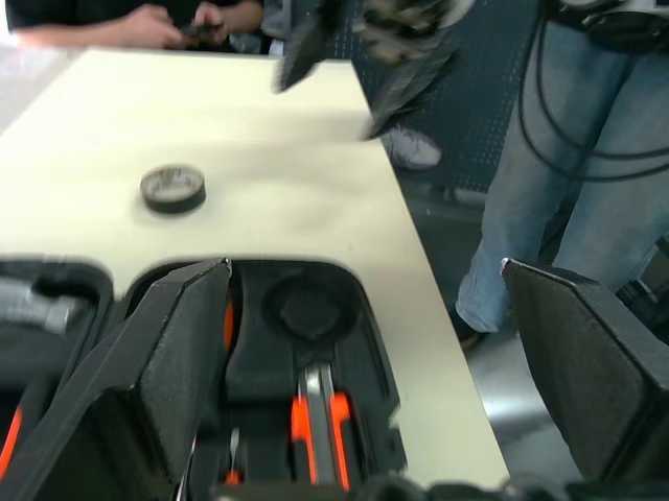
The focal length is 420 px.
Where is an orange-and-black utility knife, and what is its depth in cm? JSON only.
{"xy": [321, 432], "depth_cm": 19.2}
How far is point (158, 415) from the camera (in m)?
0.064
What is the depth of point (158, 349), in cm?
6.4
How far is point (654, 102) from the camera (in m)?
0.596
